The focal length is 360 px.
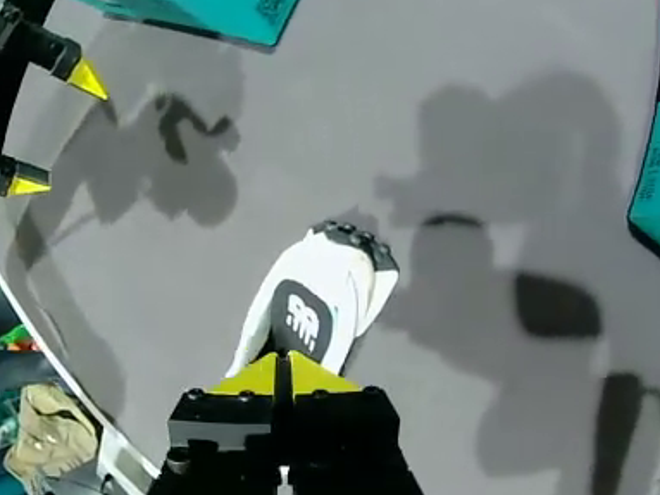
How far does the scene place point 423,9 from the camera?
0.975ft

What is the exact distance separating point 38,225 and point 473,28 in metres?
0.73

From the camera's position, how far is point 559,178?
0.28 meters

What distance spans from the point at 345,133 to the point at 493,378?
0.27m

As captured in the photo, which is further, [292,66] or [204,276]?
[204,276]

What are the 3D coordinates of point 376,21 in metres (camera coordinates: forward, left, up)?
(0.313, -0.053, 0.222)

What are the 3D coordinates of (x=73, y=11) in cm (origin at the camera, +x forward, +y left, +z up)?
(46.5, 48.4, 45.7)

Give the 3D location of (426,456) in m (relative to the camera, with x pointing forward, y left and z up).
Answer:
(0.332, -0.107, -0.219)

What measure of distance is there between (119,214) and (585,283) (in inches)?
21.60

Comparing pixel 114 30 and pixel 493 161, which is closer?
pixel 493 161

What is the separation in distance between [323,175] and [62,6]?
69.7 centimetres

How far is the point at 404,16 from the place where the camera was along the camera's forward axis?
0.30 m

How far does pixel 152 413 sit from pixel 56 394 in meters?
1.40

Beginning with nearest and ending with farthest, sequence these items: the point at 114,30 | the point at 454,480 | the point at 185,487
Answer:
the point at 185,487, the point at 454,480, the point at 114,30

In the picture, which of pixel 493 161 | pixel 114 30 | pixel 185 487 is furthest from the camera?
pixel 114 30

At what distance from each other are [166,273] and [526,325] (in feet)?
1.31

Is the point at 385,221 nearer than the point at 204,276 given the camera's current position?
Yes

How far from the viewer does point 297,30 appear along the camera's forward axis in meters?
0.34

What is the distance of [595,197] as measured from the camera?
0.875 ft

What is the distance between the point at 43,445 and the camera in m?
1.22

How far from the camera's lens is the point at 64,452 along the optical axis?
1.25 meters

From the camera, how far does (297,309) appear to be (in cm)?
28.1

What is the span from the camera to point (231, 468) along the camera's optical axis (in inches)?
2.50
